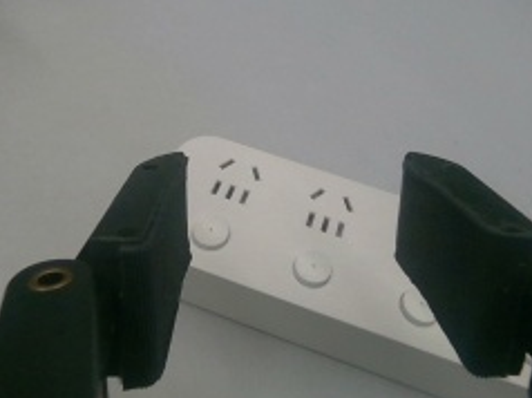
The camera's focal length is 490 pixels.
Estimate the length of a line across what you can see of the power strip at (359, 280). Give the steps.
True size ≈ 7.2 cm
Edge pixels: (331, 356), (391, 195)
Apparent size = √((391 - 331)² + (356 - 195)²) = 172 px
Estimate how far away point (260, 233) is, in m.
0.20
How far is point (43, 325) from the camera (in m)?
0.06
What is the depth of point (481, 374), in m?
0.08
